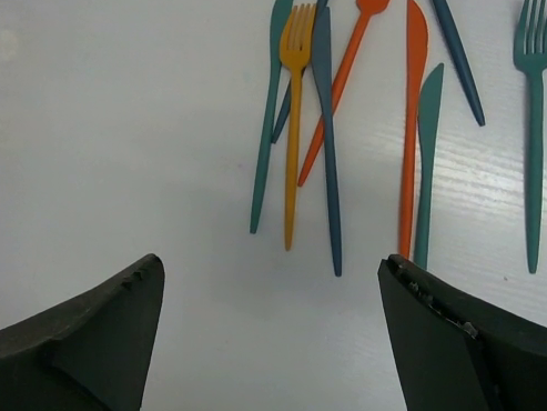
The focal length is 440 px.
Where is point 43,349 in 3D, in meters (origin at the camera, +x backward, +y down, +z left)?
(-0.074, 0.024, 0.039)

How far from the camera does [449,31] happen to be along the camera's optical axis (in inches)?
11.11

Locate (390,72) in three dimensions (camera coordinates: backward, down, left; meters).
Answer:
(-0.298, -0.092, -0.081)

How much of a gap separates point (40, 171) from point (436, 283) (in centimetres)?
36.6

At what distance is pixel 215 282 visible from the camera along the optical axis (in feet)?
1.123

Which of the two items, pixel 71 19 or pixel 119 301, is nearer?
pixel 119 301

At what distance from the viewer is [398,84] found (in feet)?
0.975

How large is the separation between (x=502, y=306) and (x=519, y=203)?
69mm

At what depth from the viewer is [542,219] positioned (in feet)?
0.918

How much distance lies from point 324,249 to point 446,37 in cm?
16.7

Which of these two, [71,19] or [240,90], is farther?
[71,19]

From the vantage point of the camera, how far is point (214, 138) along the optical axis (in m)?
0.335

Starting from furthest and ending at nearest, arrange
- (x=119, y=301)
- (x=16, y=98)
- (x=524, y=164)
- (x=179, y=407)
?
(x=16, y=98) > (x=179, y=407) > (x=524, y=164) > (x=119, y=301)

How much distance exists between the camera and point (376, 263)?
309 millimetres

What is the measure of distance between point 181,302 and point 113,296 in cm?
25.5

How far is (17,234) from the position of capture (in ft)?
1.278

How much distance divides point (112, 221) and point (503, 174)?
297 millimetres

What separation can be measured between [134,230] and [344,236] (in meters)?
0.170

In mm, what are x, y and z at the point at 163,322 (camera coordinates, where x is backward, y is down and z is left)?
(-356, 95, 89)

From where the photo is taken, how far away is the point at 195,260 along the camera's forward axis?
1.133 ft

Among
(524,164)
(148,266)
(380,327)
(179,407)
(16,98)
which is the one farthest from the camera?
(16,98)

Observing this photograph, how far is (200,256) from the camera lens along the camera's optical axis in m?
0.344
